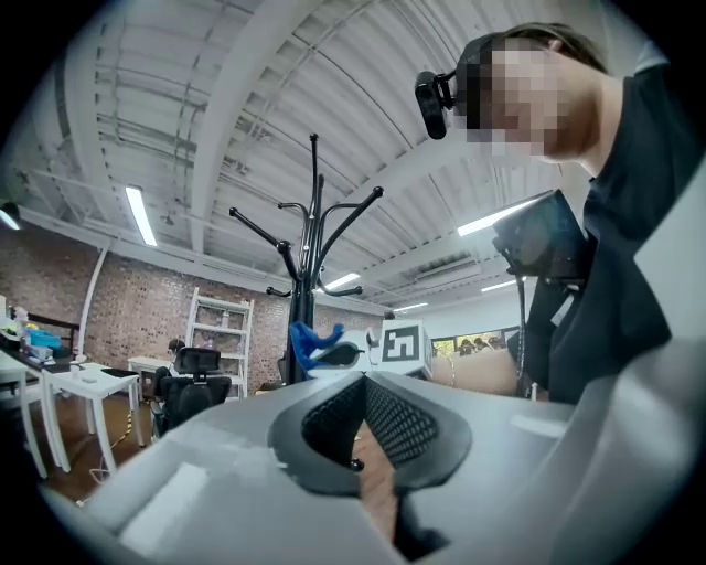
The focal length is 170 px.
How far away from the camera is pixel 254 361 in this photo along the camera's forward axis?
110.43 inches

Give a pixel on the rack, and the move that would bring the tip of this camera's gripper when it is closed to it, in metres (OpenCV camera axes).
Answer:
(312, 255), offset (-0.111, -0.123, 0.244)

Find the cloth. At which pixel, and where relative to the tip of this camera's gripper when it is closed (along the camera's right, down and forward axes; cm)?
(312, 340), offset (-9.3, 4.2, 17.6)

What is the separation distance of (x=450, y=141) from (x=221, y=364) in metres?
4.396

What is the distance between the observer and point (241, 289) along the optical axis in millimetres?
2999

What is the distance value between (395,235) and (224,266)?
320.9 cm

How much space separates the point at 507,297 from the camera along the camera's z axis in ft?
12.184

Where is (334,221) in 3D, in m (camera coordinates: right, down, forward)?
(-0.322, -0.851, 2.041)

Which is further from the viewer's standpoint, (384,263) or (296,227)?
(384,263)

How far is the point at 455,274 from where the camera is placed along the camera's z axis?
3396 millimetres

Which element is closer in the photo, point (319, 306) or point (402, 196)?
point (402, 196)

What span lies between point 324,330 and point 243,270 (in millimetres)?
2440

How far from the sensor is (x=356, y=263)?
11.593 ft

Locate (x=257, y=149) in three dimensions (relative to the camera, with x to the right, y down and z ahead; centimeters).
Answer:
(-100.1, -135.2, 120.0)

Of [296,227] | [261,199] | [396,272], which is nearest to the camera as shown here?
[261,199]

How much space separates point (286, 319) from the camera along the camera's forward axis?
357.5 cm

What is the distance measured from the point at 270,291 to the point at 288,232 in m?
2.447

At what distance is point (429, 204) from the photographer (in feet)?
6.651

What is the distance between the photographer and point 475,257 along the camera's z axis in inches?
127.20
